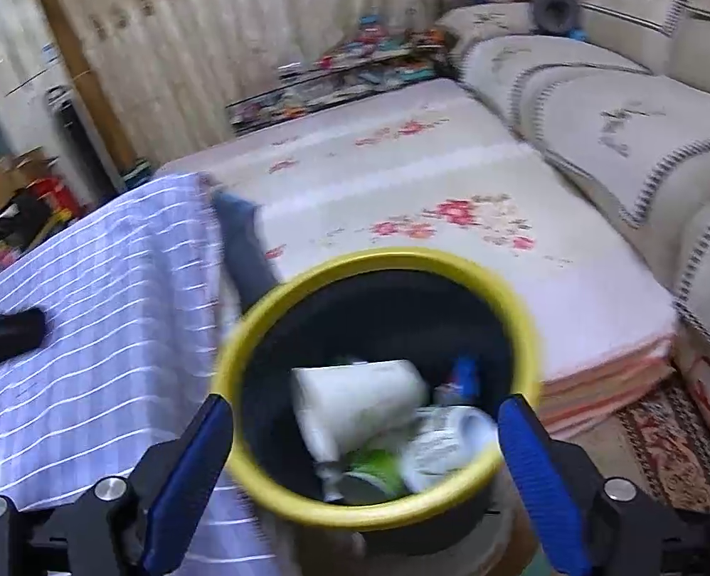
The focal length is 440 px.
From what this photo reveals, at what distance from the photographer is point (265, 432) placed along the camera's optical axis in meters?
0.335

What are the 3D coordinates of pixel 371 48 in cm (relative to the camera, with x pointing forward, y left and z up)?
(223.4, -8.5, 137.1)

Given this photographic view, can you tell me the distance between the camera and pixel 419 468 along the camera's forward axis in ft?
1.080

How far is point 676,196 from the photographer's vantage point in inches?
25.83

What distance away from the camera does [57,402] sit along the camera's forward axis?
0.261 m

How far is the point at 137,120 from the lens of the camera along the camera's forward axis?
247.2cm

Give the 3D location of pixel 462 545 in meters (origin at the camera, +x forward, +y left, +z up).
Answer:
(0.380, -0.107, -0.261)

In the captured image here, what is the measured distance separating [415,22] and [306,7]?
665mm

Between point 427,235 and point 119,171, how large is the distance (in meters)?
2.093

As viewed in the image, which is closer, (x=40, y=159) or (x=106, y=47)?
(x=40, y=159)

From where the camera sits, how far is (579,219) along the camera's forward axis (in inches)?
39.91

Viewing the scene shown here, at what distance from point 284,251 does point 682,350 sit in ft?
3.502

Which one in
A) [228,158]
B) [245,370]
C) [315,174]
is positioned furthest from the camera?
[228,158]

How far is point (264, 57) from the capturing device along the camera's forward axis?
240.2cm

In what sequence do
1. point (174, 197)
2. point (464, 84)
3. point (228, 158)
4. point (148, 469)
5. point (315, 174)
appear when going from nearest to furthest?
point (148, 469)
point (174, 197)
point (315, 174)
point (464, 84)
point (228, 158)

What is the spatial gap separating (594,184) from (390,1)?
6.563 feet

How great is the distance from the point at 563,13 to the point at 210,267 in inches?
74.94

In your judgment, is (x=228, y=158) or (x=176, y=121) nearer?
(x=228, y=158)

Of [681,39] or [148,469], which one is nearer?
[148,469]

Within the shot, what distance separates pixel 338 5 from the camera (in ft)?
7.339

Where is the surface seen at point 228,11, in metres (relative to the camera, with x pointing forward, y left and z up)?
(2.176, 0.773, 1.667)

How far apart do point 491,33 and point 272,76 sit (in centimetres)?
142.8

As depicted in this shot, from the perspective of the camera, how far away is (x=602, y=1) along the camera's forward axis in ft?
4.268
